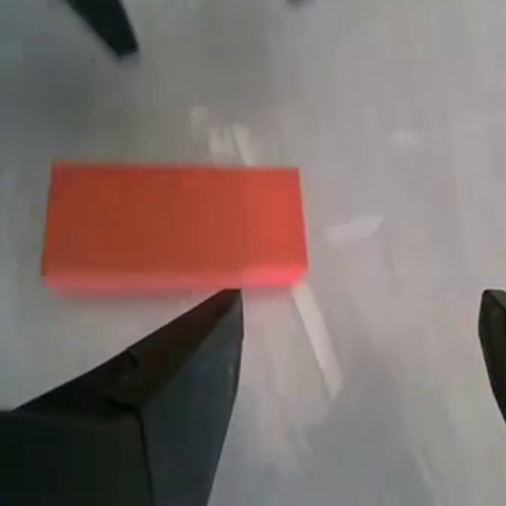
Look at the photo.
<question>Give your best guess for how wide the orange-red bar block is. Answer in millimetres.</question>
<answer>32</answer>
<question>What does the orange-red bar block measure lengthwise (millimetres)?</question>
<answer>64</answer>
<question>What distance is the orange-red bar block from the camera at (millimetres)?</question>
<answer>125</answer>
